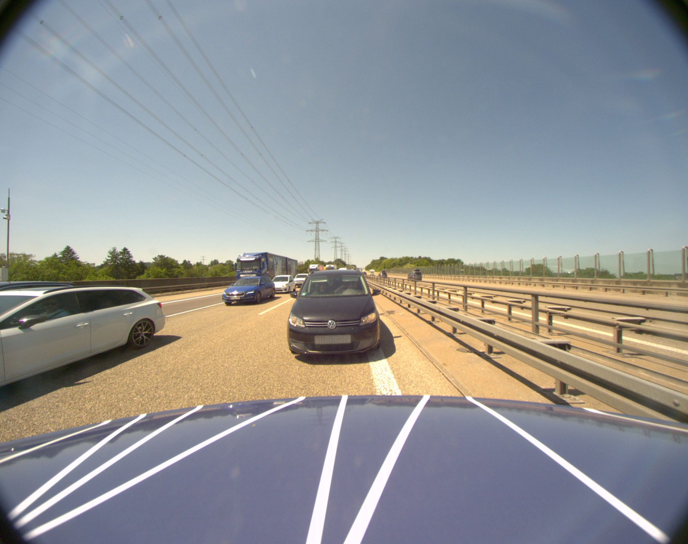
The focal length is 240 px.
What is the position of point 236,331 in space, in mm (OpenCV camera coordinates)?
(-3234, 1694, 7191)

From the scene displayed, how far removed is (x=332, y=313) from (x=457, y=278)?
171 ft

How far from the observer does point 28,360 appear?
3.39 m

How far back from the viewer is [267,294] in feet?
47.1

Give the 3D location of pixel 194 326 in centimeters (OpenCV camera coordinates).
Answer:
(-509, 174, 814)

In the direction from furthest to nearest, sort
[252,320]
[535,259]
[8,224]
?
[535,259] > [8,224] > [252,320]

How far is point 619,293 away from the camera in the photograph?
20.1 m

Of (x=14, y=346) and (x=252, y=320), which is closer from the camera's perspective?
(x=14, y=346)

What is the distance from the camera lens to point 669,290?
1691 centimetres

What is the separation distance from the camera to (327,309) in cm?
454

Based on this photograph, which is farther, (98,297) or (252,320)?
(252,320)

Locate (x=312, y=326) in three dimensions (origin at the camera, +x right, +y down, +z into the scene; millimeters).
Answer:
(-550, 871, 4044)

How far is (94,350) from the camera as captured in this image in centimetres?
429

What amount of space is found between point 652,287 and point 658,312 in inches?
443

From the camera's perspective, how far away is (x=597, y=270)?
2310cm

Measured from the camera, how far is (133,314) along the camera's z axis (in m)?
5.20

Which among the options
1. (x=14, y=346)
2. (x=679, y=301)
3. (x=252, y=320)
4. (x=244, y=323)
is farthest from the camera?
(x=679, y=301)

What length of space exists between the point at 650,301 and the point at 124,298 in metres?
27.3

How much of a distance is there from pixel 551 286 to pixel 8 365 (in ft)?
124

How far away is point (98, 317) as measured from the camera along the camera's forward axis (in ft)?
14.6

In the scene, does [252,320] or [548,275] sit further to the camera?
[548,275]

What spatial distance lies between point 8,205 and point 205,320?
41.1ft

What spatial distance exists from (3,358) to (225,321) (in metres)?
5.80
